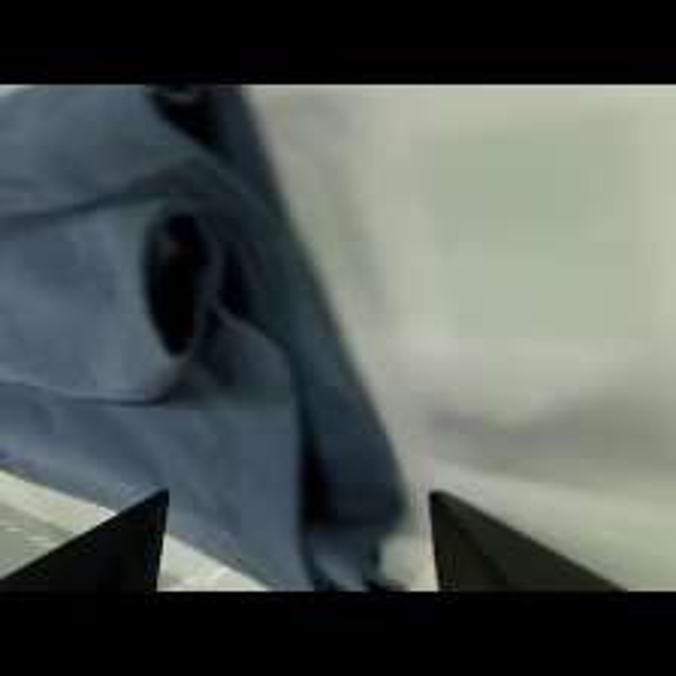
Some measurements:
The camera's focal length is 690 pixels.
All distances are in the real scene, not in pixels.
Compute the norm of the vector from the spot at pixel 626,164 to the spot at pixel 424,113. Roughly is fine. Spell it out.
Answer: four centimetres
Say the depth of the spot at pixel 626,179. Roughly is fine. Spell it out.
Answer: twelve centimetres
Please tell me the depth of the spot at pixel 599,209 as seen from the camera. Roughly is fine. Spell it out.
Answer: thirteen centimetres
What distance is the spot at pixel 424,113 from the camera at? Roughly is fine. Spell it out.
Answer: fourteen centimetres
